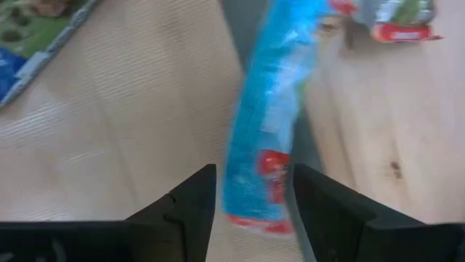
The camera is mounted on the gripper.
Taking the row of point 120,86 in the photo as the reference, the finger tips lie below it.
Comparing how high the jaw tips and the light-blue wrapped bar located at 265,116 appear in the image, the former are lower.
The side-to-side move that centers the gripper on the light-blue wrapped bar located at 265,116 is 0.4 centimetres right.
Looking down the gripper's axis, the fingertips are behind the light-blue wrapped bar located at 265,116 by 0.7 centimetres.
